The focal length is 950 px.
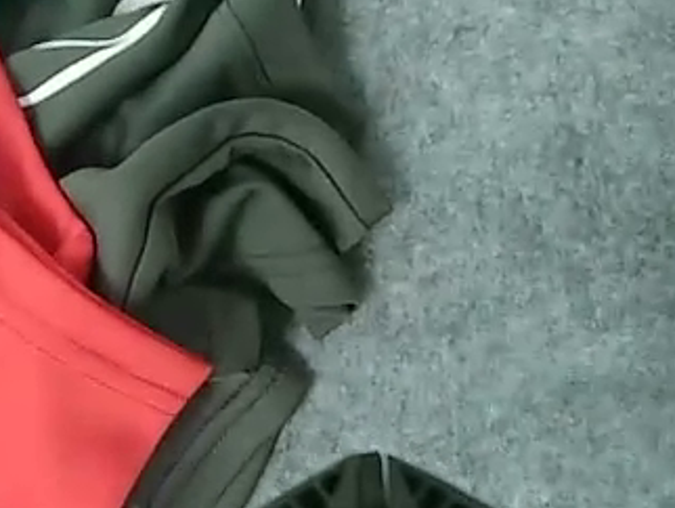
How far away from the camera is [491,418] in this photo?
0.269 meters

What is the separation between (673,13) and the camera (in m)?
0.266

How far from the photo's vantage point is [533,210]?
26.9 cm

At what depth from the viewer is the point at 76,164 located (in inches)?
9.86

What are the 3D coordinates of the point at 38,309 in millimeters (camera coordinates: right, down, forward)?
(-68, 13, 224)

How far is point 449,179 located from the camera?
10.76 inches

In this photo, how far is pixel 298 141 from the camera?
25.7 cm

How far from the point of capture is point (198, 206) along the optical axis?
256mm

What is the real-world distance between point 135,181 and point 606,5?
0.139m

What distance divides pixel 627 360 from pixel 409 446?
0.220ft

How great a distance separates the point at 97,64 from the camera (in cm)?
24.9

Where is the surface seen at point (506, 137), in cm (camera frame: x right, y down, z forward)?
(4.8, -3.3, 27.1)

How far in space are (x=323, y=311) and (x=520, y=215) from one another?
0.063 m

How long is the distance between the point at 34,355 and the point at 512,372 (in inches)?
5.00

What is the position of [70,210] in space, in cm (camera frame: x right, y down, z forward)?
(-6.4, -1.0, 23.7)

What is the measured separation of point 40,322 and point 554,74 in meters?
0.152

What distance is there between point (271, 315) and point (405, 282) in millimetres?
40

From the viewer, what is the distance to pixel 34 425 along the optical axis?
0.757 ft
